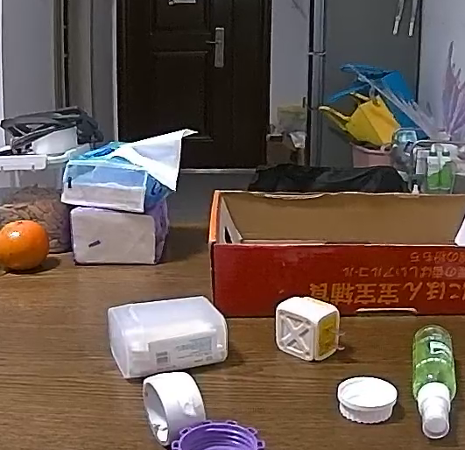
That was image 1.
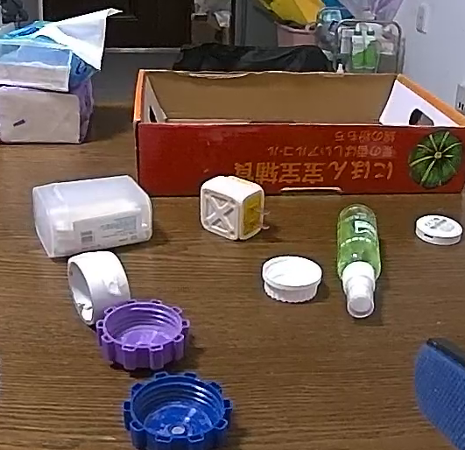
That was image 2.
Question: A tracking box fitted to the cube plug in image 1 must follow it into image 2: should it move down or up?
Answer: up

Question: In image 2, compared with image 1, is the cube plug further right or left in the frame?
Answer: left

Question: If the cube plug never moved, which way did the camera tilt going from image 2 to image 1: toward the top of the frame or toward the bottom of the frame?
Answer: toward the top of the frame

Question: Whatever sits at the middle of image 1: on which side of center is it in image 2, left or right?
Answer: left

